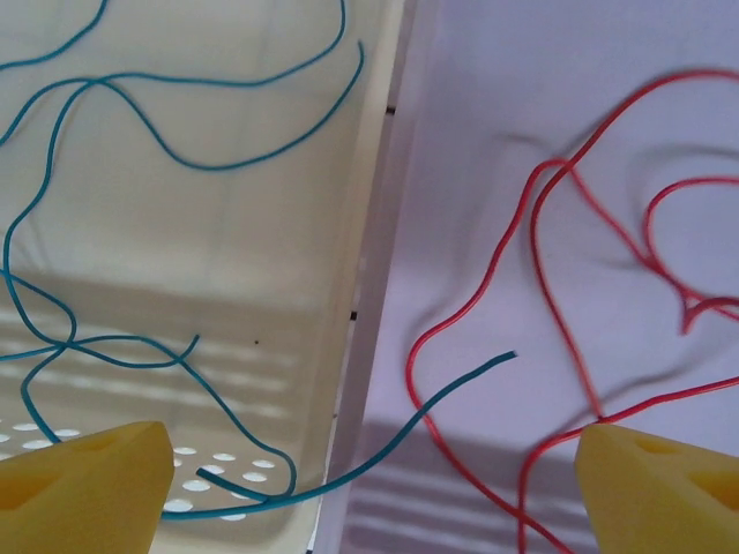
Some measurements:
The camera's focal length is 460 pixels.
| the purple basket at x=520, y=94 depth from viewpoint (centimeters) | 21.6 |
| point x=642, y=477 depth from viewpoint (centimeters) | 7.3 |
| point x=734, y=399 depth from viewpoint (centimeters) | 19.7 |
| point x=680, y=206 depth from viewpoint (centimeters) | 21.0 |
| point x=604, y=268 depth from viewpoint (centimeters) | 20.4 |
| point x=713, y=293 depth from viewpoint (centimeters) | 20.4 |
